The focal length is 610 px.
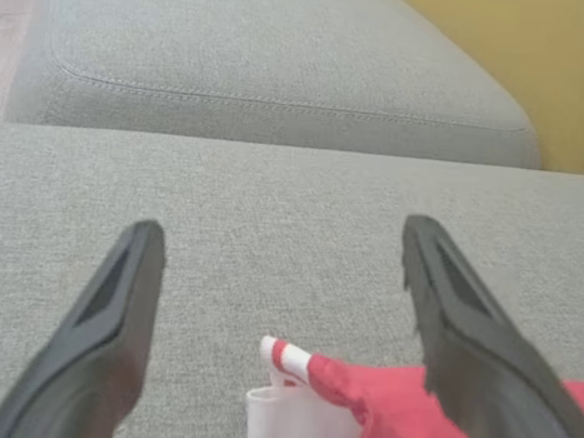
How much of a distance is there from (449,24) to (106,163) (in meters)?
0.747

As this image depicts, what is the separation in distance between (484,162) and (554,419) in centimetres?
61.5

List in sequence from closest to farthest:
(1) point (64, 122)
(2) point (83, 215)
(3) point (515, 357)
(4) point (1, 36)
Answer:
(3) point (515, 357) → (2) point (83, 215) → (1) point (64, 122) → (4) point (1, 36)

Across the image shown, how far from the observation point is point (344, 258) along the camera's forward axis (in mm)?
305

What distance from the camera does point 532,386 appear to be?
7.2 centimetres

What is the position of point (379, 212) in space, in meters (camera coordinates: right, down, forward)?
(0.051, -0.004, 0.354)

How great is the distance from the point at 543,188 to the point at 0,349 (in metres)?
0.374

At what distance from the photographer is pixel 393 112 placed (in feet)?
2.002

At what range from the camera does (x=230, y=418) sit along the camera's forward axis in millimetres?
215

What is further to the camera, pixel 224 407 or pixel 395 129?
pixel 395 129

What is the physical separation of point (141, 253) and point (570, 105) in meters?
0.717

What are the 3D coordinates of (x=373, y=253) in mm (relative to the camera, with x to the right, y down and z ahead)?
(41, 17, 312)

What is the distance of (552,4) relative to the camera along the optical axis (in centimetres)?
74.2

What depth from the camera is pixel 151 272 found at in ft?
0.314

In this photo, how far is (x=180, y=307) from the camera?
252 mm

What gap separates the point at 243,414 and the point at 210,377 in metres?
0.019

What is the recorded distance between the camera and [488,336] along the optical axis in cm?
7.8

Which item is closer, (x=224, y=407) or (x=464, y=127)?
(x=224, y=407)

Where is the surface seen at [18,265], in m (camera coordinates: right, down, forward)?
(-0.113, 0.019, 0.251)

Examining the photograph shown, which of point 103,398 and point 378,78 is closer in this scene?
point 103,398

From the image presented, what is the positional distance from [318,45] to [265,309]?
0.440 meters

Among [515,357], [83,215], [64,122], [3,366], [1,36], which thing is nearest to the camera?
[515,357]

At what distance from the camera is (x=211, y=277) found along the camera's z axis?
27.1 cm
